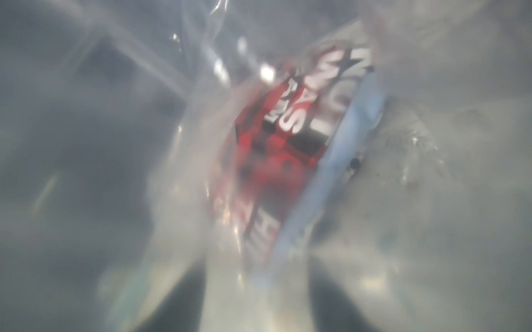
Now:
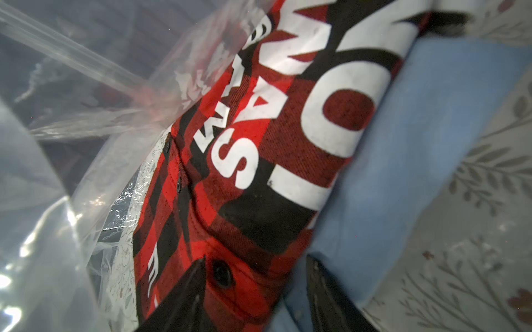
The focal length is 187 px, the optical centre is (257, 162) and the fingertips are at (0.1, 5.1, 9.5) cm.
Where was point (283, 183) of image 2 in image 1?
[316, 125]
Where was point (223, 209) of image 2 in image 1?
[287, 141]
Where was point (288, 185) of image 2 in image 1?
[319, 126]
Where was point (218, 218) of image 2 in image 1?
[285, 144]
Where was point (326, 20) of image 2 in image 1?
[337, 66]
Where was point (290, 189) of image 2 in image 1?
[319, 127]
